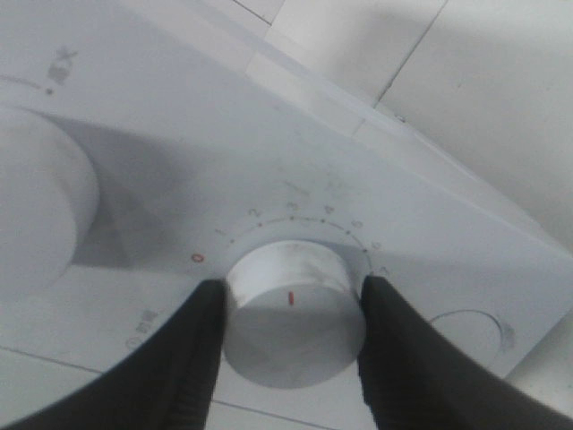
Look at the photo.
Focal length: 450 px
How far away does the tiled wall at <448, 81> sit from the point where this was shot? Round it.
Around 30 cm.
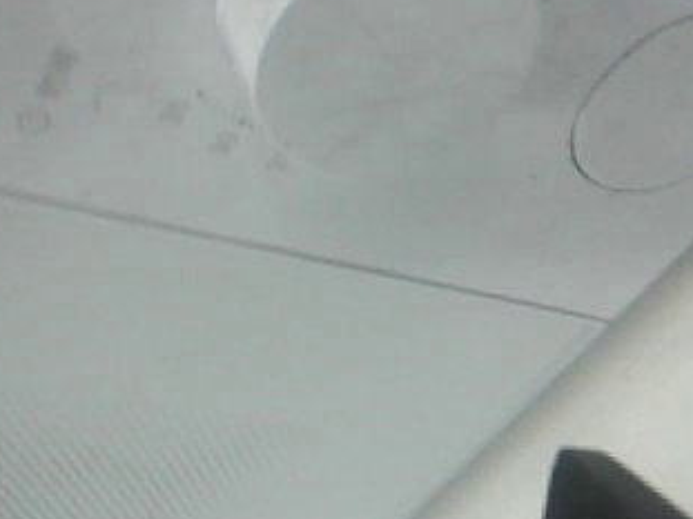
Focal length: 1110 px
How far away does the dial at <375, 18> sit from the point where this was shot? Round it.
Around 13 cm.
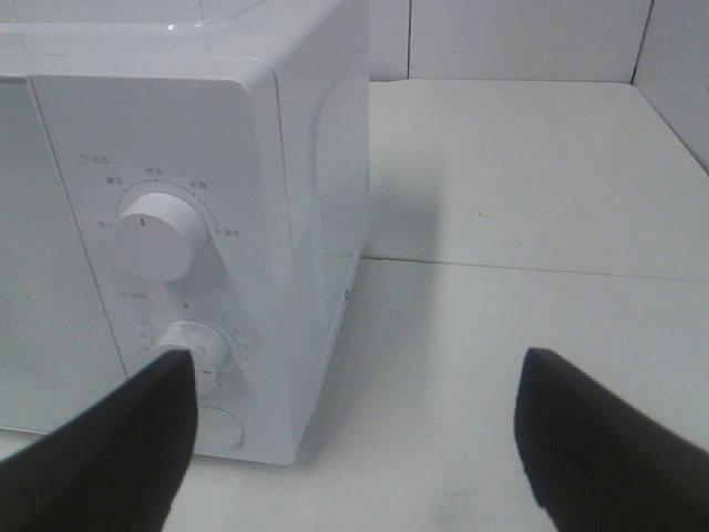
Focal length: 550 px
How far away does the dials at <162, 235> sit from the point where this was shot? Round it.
Around 24 cm.
